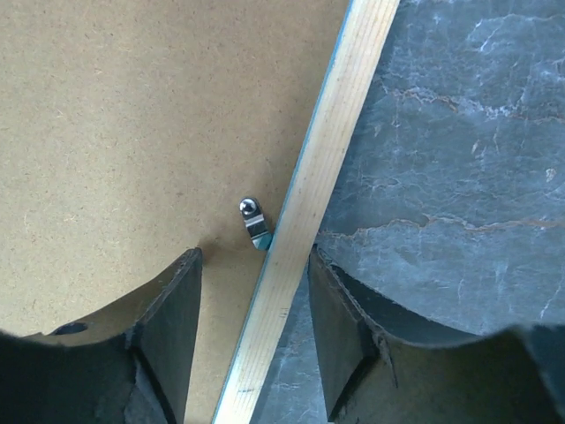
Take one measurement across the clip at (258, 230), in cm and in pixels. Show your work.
Physical size ≈ 2.3 cm
Edge pixels: (245, 198), (267, 250)
Apparent size = √((267 − 245)² + (250 − 198)²) = 56 px
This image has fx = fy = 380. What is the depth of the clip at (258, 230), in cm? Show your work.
Distance = focal length × physical size ÷ apparent size = 380 × 2.3 ÷ 56 = 15.6 cm
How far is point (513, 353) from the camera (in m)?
0.034
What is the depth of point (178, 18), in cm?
13.8
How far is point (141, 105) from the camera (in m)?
0.146
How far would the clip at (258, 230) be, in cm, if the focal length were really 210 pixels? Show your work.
Distance = focal length × physical size ÷ apparent size = 210 × 2.3 ÷ 56 = 8.6 cm
